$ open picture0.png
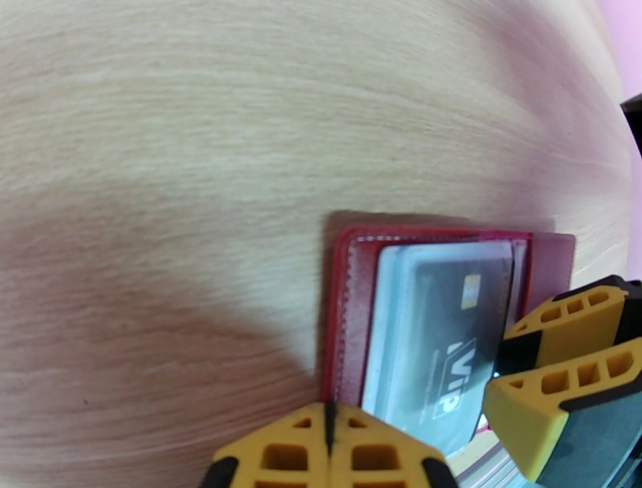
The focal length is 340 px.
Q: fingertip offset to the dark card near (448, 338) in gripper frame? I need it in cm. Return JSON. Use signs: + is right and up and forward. {"right_cm": 3.9, "up_cm": 1.2, "forward_cm": 2.0}
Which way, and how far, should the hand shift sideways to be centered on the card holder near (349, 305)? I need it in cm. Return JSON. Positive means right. {"right_cm": 0.5}
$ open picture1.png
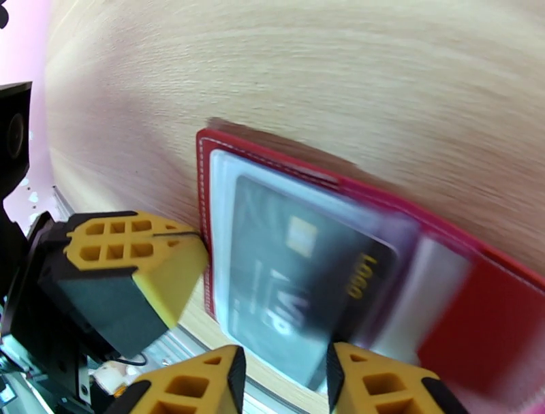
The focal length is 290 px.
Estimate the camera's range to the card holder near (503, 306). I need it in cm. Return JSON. {"value_cm": 5.8}
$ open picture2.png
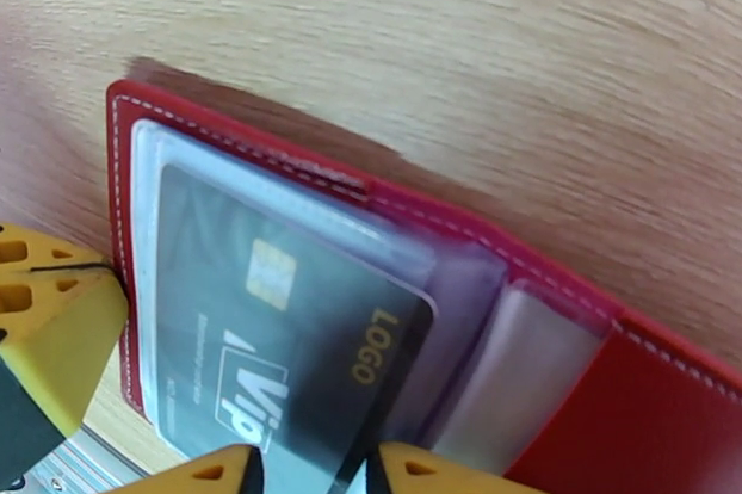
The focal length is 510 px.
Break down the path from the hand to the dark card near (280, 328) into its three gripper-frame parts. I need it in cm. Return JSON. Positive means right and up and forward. {"right_cm": -0.8, "up_cm": 2.7, "forward_cm": 1.1}
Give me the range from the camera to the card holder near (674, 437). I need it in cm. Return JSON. {"value_cm": 6.0}
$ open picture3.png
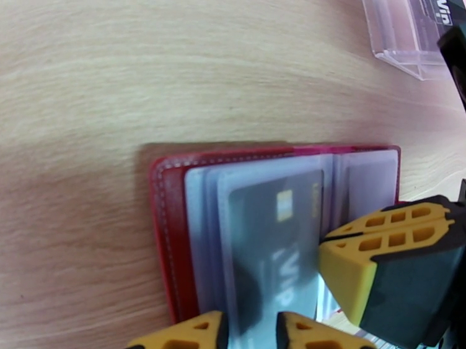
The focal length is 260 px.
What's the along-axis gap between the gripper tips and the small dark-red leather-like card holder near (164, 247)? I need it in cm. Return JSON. {"value_cm": 0.7}
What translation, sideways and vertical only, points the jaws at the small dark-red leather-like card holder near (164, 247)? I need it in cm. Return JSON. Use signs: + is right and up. {"right_cm": -3.0, "up_cm": 3.0}
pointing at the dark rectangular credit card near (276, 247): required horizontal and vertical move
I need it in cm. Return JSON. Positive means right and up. {"right_cm": 0.9, "up_cm": 1.9}
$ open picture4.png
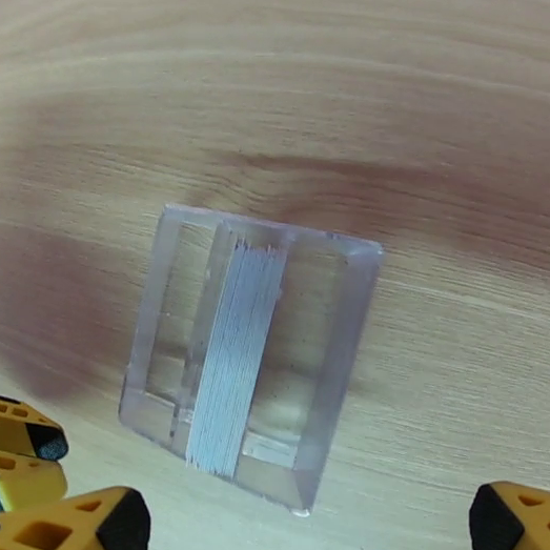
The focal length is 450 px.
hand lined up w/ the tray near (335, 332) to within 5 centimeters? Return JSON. {"value": true}
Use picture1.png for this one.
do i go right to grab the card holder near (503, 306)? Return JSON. {"value": true}
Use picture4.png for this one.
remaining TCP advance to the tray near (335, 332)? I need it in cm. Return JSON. {"value_cm": 12.4}
